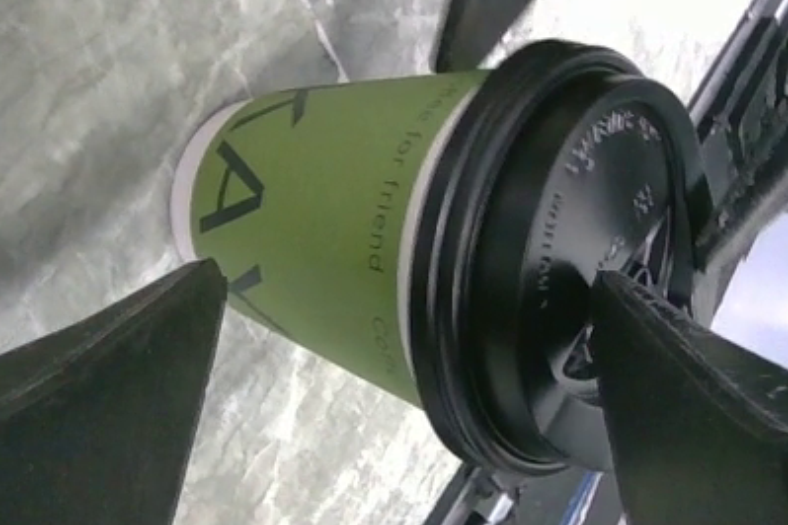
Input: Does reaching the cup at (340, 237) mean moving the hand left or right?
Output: left
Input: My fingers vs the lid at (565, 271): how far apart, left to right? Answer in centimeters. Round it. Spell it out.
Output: right three centimetres
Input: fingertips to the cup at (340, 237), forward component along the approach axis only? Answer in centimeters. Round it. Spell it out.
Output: one centimetre
